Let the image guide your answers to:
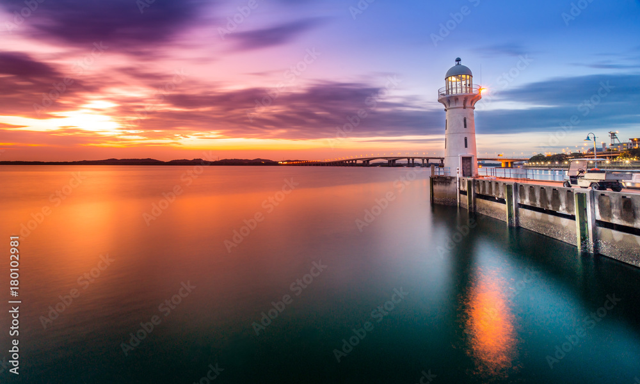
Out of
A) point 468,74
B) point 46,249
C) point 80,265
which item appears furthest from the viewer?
point 468,74

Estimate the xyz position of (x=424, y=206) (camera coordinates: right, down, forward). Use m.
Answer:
(9.86, 1.36, 31.03)

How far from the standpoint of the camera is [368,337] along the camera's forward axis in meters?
7.64

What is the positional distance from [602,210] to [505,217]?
27.3ft

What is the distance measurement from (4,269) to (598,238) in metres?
22.1

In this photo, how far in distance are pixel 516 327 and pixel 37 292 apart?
46.2 ft

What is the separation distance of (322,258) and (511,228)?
10.4 metres

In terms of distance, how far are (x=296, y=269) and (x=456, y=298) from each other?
5.96m

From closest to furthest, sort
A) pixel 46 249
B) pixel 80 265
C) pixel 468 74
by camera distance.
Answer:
pixel 80 265 < pixel 46 249 < pixel 468 74

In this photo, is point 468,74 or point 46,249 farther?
point 468,74

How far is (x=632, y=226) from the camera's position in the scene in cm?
957

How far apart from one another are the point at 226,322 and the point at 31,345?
13.8 ft

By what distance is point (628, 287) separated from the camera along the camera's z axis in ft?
30.7

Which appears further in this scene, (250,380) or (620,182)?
(620,182)

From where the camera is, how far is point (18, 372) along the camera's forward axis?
21.3 ft

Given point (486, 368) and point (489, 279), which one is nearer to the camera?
point (486, 368)

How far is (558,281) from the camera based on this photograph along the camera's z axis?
1064 cm

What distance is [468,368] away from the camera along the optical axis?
6.46 metres

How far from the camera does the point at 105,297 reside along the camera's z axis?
402 inches

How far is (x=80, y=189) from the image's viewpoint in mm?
54719

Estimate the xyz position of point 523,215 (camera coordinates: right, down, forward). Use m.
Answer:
(10.38, 1.19, 16.77)

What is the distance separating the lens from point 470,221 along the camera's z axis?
69.2ft

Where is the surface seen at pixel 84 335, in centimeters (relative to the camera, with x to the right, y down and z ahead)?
(-562, 341, 784)
